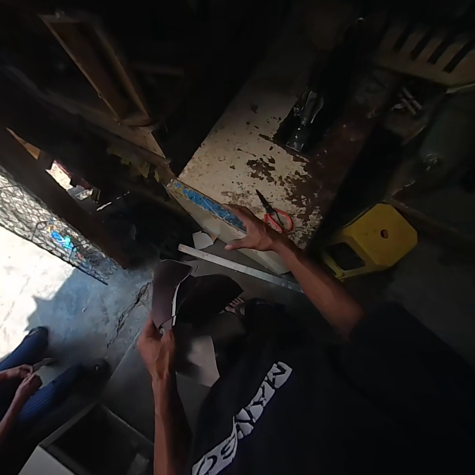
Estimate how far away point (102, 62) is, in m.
0.574
